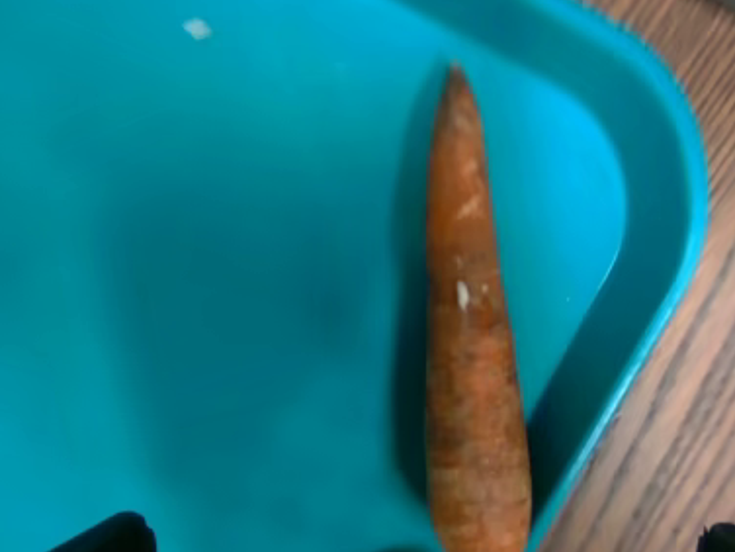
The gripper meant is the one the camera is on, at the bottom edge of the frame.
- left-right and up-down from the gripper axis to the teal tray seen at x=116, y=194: Left by 0.075 m, up by 0.033 m.
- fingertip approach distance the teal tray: 0.081 m.
